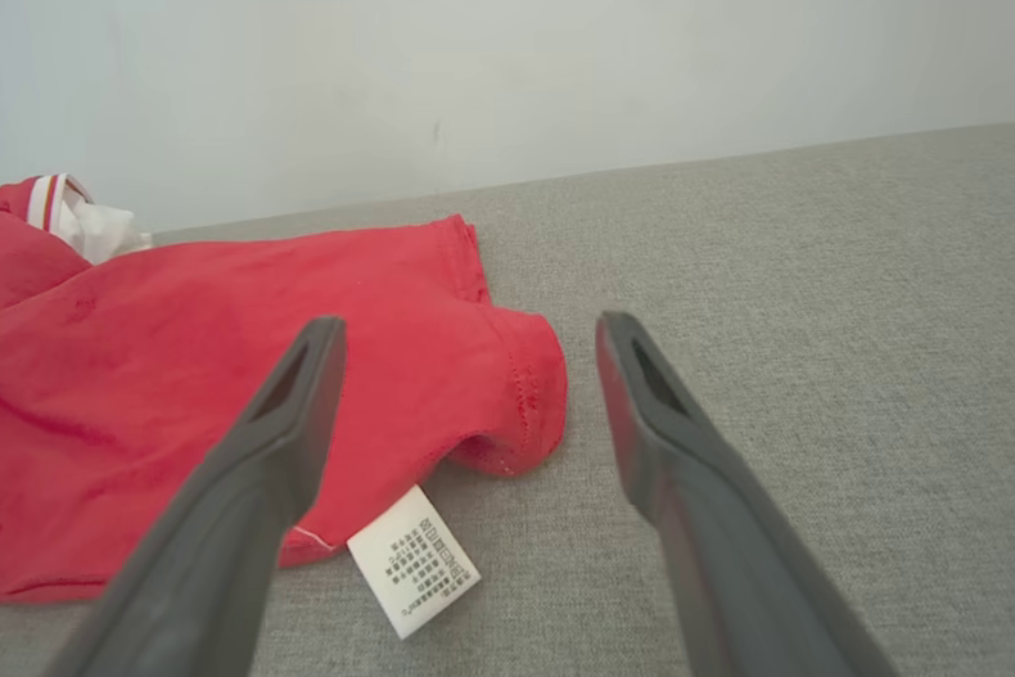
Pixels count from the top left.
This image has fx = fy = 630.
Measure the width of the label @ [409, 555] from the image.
2.6 centimetres
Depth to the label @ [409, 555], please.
17.7 centimetres
